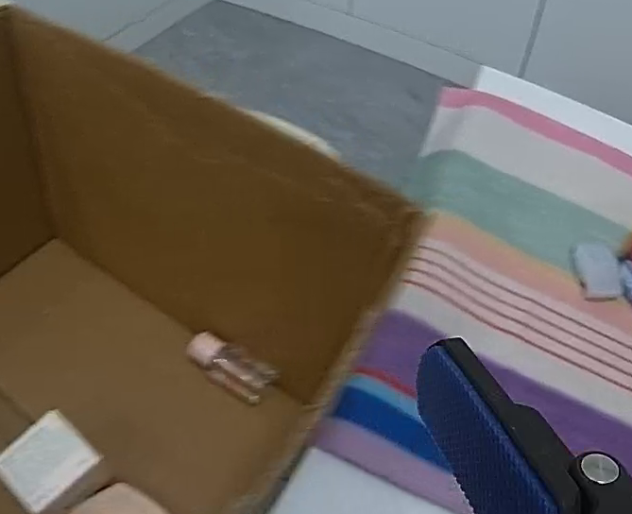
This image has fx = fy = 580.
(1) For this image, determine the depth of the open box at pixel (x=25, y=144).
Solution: 0.361 m
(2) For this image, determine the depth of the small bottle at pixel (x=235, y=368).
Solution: 0.394 m
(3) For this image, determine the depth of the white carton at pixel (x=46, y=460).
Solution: 0.287 m
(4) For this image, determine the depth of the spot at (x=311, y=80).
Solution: 1.346 m
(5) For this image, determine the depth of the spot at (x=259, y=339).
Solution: 0.380 m
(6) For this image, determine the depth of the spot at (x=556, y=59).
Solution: 1.218 m
